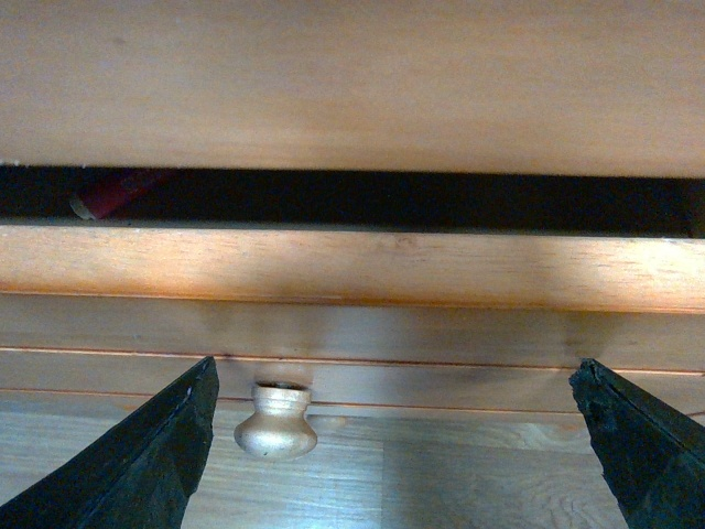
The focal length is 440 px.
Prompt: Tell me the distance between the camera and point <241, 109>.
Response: 6.7 cm

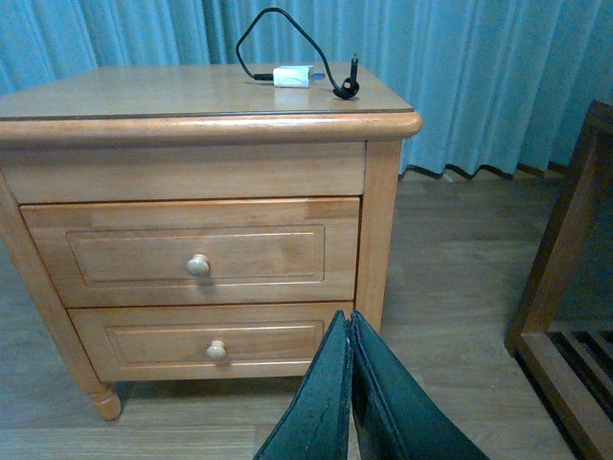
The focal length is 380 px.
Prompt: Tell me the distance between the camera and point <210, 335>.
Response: 52.0 cm

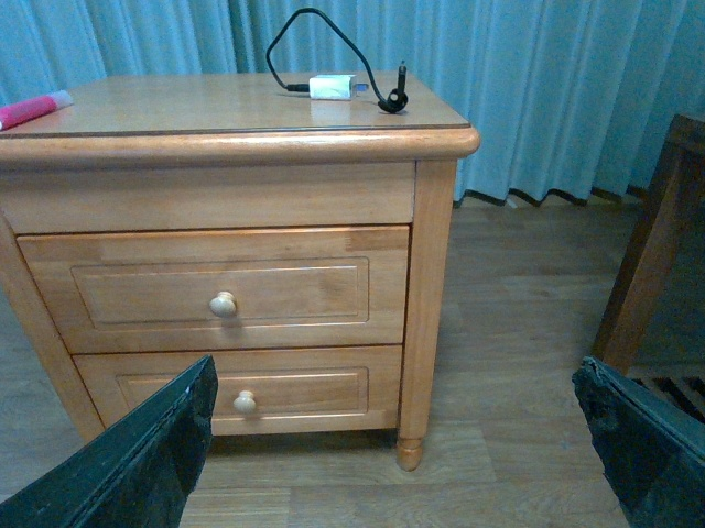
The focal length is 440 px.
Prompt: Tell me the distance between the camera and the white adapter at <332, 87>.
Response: 47.8 cm

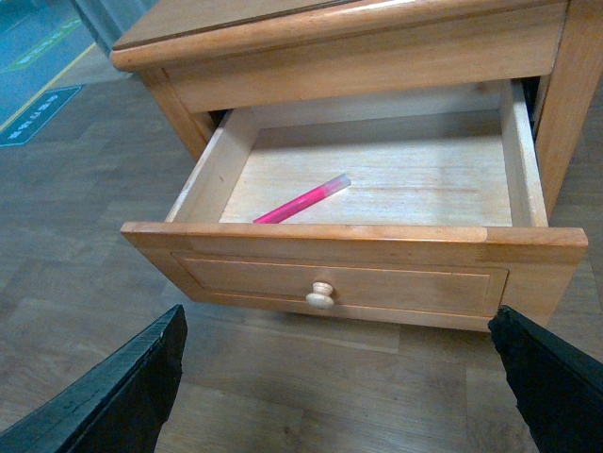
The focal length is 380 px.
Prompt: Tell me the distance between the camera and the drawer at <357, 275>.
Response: 31.2 cm

